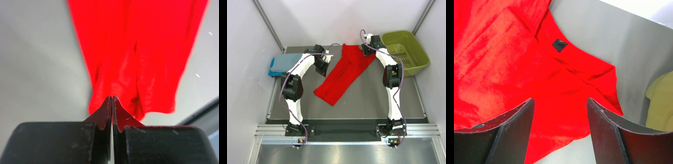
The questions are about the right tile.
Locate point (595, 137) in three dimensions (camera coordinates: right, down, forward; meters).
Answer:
(0.027, 0.045, 0.111)

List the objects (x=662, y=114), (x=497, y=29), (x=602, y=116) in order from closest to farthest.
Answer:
(x=602, y=116) < (x=662, y=114) < (x=497, y=29)

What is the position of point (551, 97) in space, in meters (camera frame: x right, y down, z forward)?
(-0.017, 0.021, 0.199)

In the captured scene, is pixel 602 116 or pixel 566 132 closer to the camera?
pixel 602 116

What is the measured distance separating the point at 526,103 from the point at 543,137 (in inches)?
4.00

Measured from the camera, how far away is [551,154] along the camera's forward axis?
0.20m

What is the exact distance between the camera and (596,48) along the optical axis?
20.0 cm

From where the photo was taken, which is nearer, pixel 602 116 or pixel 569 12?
pixel 602 116

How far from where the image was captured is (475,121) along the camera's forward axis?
0.19 metres

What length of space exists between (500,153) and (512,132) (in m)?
0.02

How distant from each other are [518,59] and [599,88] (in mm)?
127

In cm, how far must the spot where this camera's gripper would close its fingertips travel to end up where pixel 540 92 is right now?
5.7

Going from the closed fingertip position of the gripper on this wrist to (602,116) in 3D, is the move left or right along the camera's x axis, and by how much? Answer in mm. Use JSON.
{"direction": "right", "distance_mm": 31}

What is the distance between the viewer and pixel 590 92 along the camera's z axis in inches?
7.92

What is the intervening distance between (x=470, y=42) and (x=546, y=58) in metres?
0.11

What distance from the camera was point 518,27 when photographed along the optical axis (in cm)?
19.0

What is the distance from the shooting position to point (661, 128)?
0.532ft

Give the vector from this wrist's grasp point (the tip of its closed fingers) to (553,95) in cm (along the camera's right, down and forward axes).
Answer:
(-1.1, -0.1, 5.0)

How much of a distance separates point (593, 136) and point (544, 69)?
11.6 cm

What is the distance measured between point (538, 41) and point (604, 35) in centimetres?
9.9

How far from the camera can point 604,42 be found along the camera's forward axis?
200 mm

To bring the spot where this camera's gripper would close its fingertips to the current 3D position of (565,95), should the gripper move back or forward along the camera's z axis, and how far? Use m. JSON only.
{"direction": "forward", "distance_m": 0.051}

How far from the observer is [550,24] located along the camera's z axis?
0.637 ft

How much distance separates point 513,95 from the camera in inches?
7.59

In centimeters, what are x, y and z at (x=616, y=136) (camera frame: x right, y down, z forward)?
(2.8, 2.8, 6.9)

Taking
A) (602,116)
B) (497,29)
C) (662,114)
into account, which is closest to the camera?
(602,116)
